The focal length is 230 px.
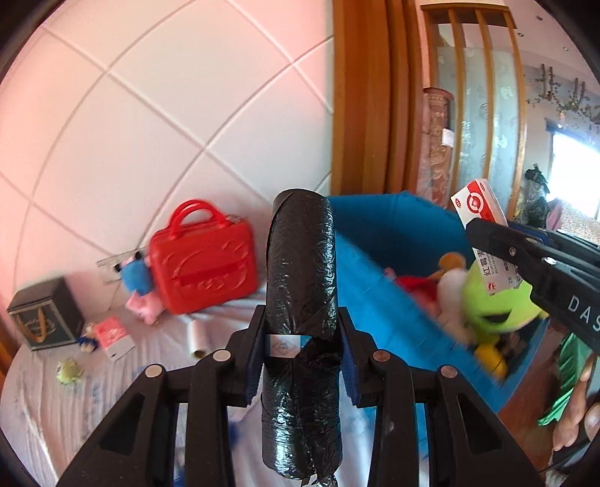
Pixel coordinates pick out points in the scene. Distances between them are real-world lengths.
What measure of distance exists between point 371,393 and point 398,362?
1.6 centimetres

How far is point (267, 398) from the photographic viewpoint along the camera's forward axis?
88 mm

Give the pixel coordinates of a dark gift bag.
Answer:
(45, 318)

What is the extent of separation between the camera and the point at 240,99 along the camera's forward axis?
0.56 metres

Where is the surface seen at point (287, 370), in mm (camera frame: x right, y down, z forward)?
(-5, 50, 88)

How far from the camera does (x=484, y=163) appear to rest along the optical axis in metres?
0.91

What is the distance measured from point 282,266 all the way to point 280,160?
68.6cm

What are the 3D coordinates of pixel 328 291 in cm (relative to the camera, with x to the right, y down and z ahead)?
(1.4, 1.9, 10.8)

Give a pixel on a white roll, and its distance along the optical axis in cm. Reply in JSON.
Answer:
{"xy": [197, 339], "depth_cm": 47.3}

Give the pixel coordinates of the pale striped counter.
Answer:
(45, 393)

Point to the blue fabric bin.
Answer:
[379,262]

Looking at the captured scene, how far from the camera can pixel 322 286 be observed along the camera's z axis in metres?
0.11

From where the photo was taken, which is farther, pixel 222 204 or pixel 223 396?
pixel 222 204

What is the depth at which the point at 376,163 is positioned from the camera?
77.1 cm

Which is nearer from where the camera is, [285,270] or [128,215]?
[285,270]

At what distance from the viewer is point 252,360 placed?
80 mm

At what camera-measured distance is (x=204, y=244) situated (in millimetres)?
525

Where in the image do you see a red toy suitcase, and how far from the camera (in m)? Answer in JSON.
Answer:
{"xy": [204, 274], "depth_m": 0.547}

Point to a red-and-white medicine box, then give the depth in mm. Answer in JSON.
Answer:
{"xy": [478, 204], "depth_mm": 110}

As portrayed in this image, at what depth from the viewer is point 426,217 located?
575 mm

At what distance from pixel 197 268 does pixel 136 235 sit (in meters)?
0.24

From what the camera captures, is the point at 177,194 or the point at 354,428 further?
the point at 177,194

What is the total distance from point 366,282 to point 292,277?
17.5cm
